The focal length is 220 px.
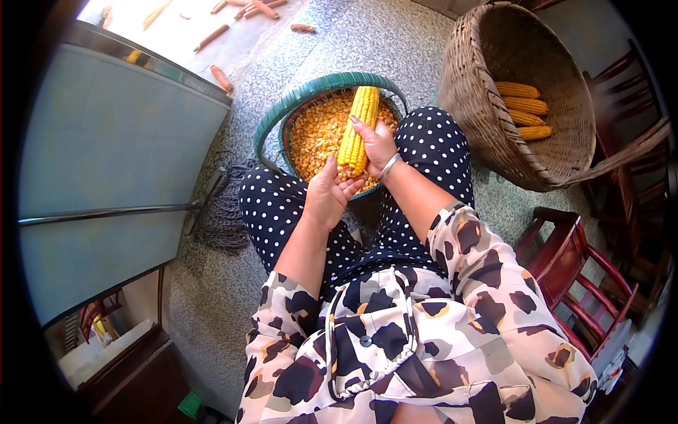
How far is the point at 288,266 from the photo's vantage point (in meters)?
0.306

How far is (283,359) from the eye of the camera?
0.212 metres

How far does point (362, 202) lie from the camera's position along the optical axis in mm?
741

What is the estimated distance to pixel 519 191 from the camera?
2.298 feet

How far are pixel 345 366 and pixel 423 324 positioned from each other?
0.276ft

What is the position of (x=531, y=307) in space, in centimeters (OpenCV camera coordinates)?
(17.8, 10.1, 14.1)

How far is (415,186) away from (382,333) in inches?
8.06

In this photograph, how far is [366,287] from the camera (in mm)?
301

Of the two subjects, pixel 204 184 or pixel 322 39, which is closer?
pixel 322 39

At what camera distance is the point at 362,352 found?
176 mm

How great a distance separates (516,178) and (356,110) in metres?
0.365

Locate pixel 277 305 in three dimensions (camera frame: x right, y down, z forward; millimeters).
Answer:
(-104, 139, 271)

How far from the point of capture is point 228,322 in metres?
0.807

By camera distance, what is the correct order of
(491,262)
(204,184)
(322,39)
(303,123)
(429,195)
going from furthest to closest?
1. (204,184)
2. (322,39)
3. (303,123)
4. (429,195)
5. (491,262)

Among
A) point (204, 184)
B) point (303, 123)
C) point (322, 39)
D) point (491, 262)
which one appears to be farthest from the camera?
point (204, 184)

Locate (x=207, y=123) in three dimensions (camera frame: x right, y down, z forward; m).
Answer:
(-0.518, -0.297, 0.621)

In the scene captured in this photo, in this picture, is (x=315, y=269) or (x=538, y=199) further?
(x=538, y=199)

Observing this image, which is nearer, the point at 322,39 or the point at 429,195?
the point at 429,195

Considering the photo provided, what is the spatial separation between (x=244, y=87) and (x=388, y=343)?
0.920 m

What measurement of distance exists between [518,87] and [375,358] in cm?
89.0

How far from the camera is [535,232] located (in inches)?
26.31

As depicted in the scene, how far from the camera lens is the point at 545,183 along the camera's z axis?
1.051 ft

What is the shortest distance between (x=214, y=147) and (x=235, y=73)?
1.074 ft
